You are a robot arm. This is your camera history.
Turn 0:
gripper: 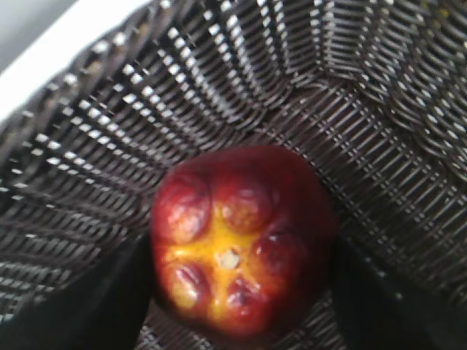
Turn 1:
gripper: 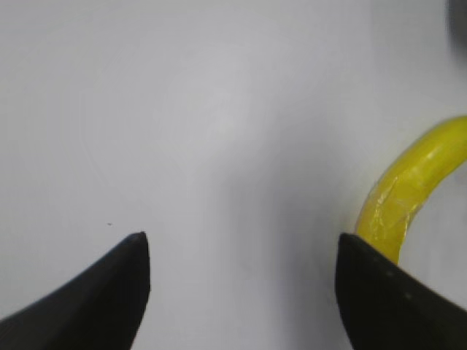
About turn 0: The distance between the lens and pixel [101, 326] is 9 cm.
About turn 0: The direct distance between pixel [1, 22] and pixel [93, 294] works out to 25 cm.
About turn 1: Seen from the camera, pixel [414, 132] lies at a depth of 30 cm.
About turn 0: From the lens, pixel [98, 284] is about 9 cm away.
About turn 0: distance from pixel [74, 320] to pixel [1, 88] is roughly 22 cm
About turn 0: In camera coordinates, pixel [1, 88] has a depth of 25 cm.
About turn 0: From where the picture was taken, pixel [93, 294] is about 9 cm away.
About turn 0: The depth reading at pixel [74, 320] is 8 cm.
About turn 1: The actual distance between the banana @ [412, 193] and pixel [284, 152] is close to 11 cm.
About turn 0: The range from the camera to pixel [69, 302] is 9 cm.
